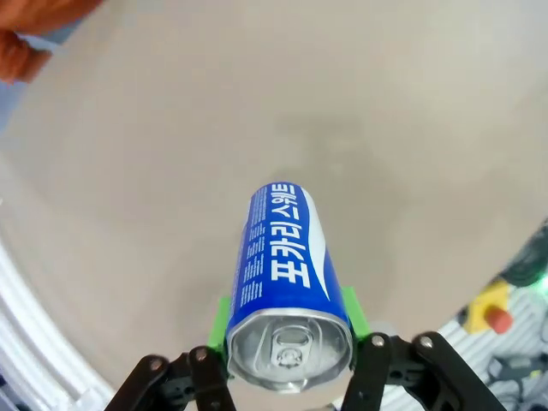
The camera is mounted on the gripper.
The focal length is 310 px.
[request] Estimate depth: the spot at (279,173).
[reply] I'd say 306 millimetres.
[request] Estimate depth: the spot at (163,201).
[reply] I'd say 314 millimetres.
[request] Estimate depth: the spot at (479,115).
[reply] I'd say 289 millimetres.
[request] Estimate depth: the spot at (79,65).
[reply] I'd say 295 millimetres.
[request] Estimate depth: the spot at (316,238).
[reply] I'd say 159 millimetres.
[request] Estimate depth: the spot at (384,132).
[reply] I'd say 297 millimetres.
